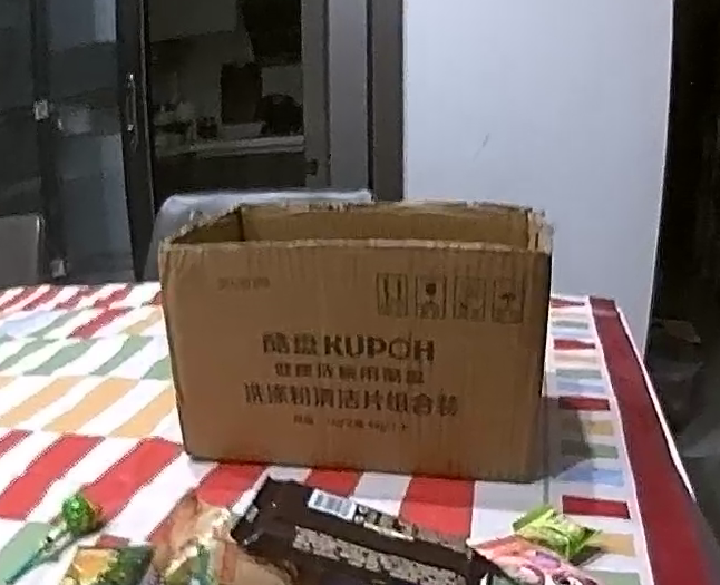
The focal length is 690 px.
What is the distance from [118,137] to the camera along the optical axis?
189.0 centimetres

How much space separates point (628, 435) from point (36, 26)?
2.06 metres

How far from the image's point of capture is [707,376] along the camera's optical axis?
2465 millimetres

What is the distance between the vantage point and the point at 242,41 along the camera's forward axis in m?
3.86

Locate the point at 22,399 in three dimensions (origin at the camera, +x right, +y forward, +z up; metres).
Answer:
(-0.315, 0.584, -0.082)

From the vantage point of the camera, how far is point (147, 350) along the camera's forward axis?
679 millimetres

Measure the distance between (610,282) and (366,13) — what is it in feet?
2.87

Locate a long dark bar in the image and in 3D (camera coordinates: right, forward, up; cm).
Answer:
(363, 552), at (0.1, 30.5, -12.1)

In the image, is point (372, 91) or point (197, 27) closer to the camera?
point (372, 91)

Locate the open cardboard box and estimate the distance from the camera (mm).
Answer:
(358, 343), 400 mm

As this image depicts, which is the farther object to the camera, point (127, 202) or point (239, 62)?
point (239, 62)

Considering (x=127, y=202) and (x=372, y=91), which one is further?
(x=127, y=202)

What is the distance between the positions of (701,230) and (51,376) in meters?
3.86

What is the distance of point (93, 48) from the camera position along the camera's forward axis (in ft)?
6.00

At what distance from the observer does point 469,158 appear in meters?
1.56

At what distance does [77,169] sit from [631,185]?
1.52 meters

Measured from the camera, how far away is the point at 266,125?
156.40 inches

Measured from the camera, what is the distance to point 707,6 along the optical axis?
140.40 inches

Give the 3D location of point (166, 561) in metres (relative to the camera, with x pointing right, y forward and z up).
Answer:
(-0.094, 0.299, -0.123)
